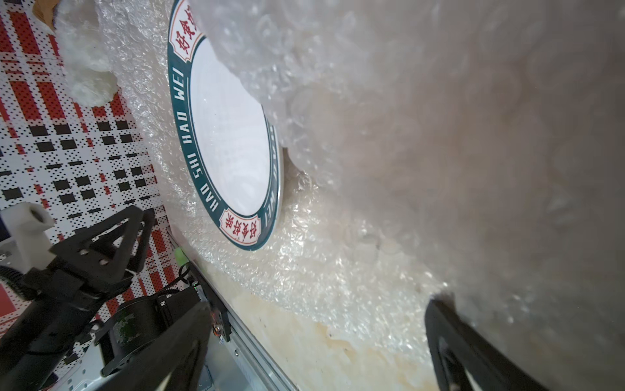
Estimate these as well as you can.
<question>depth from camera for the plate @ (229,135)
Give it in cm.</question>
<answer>18 cm</answer>
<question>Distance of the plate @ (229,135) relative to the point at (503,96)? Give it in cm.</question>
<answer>17 cm</answer>
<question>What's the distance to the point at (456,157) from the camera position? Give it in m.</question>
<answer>0.07 m</answer>
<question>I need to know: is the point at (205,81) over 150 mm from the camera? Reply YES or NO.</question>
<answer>YES</answer>
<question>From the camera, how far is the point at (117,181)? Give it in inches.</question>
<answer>23 in</answer>
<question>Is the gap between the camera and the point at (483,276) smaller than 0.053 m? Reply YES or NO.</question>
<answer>NO</answer>
